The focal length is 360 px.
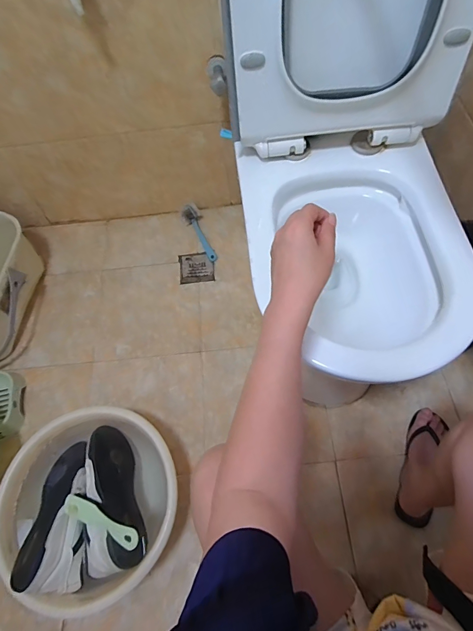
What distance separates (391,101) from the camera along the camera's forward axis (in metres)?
0.591

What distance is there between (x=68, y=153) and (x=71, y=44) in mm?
282

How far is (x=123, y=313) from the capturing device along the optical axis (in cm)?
100.7

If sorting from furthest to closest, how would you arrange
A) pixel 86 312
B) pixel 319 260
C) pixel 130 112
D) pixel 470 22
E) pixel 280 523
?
pixel 86 312, pixel 130 112, pixel 470 22, pixel 319 260, pixel 280 523

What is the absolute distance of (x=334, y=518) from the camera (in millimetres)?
753

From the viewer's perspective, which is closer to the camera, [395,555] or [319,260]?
[319,260]

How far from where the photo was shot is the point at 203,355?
0.946m

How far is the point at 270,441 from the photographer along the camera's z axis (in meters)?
0.339

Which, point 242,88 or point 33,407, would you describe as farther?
point 33,407

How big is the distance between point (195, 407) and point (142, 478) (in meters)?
0.199

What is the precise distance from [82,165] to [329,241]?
834 millimetres

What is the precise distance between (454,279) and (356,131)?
320 mm

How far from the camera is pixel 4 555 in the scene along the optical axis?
0.644 meters

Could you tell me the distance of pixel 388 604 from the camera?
17.36 inches

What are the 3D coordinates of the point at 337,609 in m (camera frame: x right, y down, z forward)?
(0.116, 0.339, 0.412)

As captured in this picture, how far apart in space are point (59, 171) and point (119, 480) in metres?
0.807

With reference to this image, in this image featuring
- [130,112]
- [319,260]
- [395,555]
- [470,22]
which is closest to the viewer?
[319,260]

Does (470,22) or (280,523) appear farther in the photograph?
(470,22)

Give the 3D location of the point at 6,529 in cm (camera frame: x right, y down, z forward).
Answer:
(-43.7, 40.6, 67.8)

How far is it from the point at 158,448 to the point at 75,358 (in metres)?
0.391

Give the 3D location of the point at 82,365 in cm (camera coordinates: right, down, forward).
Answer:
(-40.6, 13.2, 94.1)

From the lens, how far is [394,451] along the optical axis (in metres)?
0.795

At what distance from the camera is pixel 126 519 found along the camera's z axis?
0.662 metres
